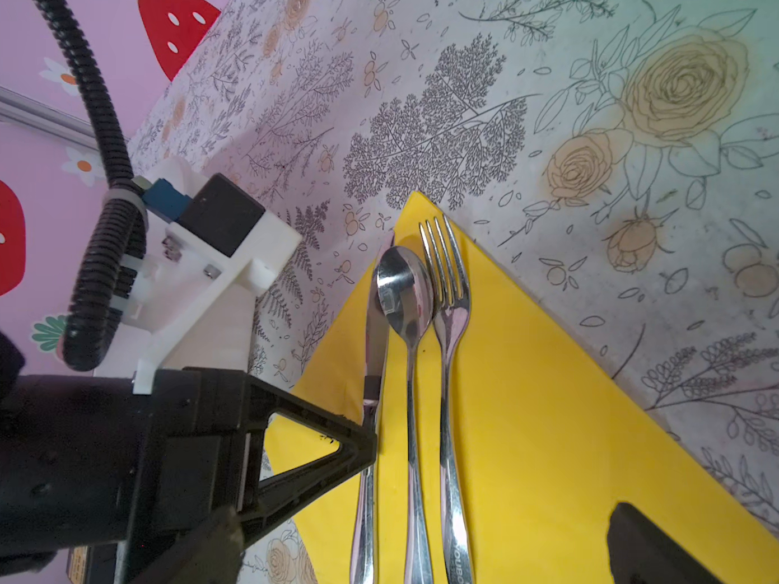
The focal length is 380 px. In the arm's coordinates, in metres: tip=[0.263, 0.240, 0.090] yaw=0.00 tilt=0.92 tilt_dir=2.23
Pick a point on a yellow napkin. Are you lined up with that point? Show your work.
Yellow napkin: at (563, 451)
Going straight down, the gripper lands at: (538, 479)
Gap right in the picture ≈ 0.011 m
Gap up in the picture ≈ 0.011 m
Picture right, in the arm's axes = (cos(yaw), sin(yaw)) = (cos(0.00), sin(0.00)) = (1.000, 0.000)
Picture up, in the arm's axes = (-sin(yaw), cos(yaw)) = (0.000, 1.000)
Move = gap right · picture right + gap up · picture up = 0.011 · (1.000, 0.000) + 0.011 · (0.000, 1.000) = (0.011, 0.011) m
Goal = tip + move = (0.263, 0.240) + (0.011, 0.011) = (0.274, 0.251) m
Length of the move = √(0.011² + 0.011²) = 0.016 m
Lined up (within 0.02 m)? 0.016 < 0.02, so yes
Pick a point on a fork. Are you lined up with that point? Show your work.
Fork: at (447, 271)
Going straight down, the gripper lands at: (538, 479)
Gap right in the picture ≈ -0.038 m
Gap up in the picture ≈ 0.088 m
Picture right, in the arm's axes = (cos(yaw), sin(yaw)) = (cos(0.00), sin(0.00)) = (1.000, 0.000)
Picture up, in the arm's axes = (-sin(yaw), cos(yaw)) = (0.000, 1.000)
Move = gap right · picture right + gap up · picture up = -0.038 · (1.000, 0.000) + 0.088 · (0.000, 1.000) = (-0.038, 0.088) m
Goal = tip + move = (0.263, 0.240) + (-0.038, 0.088) = (0.225, 0.328) m
Length of the move = √((-0.038)² + 0.088²) = 0.096 m
Lined up (within 0.02 m)? 0.096 ≥ 0.02, so no
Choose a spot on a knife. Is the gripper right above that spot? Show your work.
Knife: at (376, 333)
Going straight down, the gripper lands at: (538, 479)
Gap right in the picture ≈ -0.090 m
Gap up in the picture ≈ 0.064 m
Picture right, in the arm's axes = (cos(yaw), sin(yaw)) = (cos(0.00), sin(0.00)) = (1.000, 0.000)
Picture up, in the arm's axes = (-sin(yaw), cos(yaw)) = (0.000, 1.000)
Move = gap right · picture right + gap up · picture up = -0.090 · (1.000, 0.000) + 0.064 · (0.000, 1.000) = (-0.090, 0.064) m
Goal = tip + move = (0.263, 0.240) + (-0.090, 0.064) = (0.173, 0.304) m
Length of the move = √((-0.090)² + 0.064²) = 0.110 m
Lined up (within 0.02 m)? 0.110 ≥ 0.02, so no
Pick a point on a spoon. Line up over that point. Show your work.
Spoon: at (402, 280)
Going straight down, the gripper lands at: (538, 479)
Gap right in the picture ≈ -0.055 m
Gap up in the picture ≈ 0.084 m
Picture right, in the arm's axes = (cos(yaw), sin(yaw)) = (cos(0.00), sin(0.00)) = (1.000, 0.000)
Picture up, in the arm's axes = (-sin(yaw), cos(yaw)) = (0.000, 1.000)
Move = gap right · picture right + gap up · picture up = -0.055 · (1.000, 0.000) + 0.084 · (0.000, 1.000) = (-0.055, 0.084) m
Goal = tip + move = (0.263, 0.240) + (-0.055, 0.084) = (0.208, 0.324) m
Length of the move = √((-0.055)² + 0.084²) = 0.100 m
Lined up already (within 0.02 m)? 0.100 ≥ 0.02, so no
